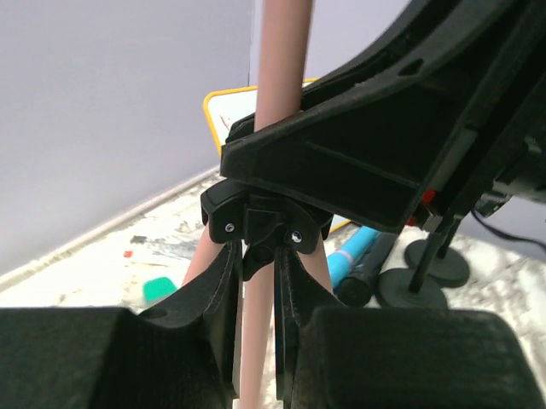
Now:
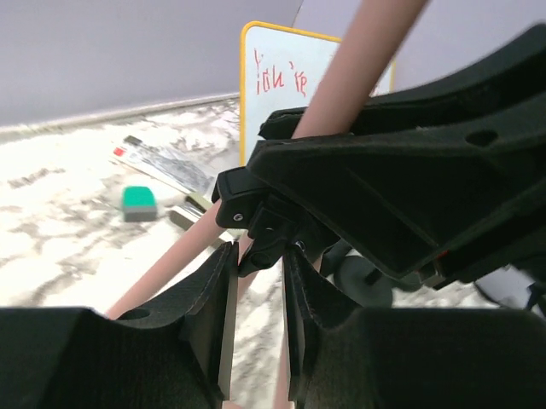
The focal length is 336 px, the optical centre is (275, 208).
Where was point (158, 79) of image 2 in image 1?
[145, 177]
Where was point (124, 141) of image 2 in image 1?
[131, 242]
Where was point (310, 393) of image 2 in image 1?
on the gripper
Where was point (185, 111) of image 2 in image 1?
[179, 196]
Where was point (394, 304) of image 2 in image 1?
[450, 304]
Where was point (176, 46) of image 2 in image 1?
[152, 142]
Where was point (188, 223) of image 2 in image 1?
hidden
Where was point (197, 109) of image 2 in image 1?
[189, 191]
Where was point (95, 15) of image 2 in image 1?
[73, 141]
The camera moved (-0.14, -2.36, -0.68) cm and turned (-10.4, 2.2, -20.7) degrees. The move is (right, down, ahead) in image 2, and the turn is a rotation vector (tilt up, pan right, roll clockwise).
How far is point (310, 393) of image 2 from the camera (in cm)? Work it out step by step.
In image 1: it moves with the camera, so can't triangulate
Estimated depth ~ 7.0 cm
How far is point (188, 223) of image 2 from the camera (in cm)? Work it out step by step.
In image 1: hidden, so can't triangulate
Estimated depth ~ 47.9 cm
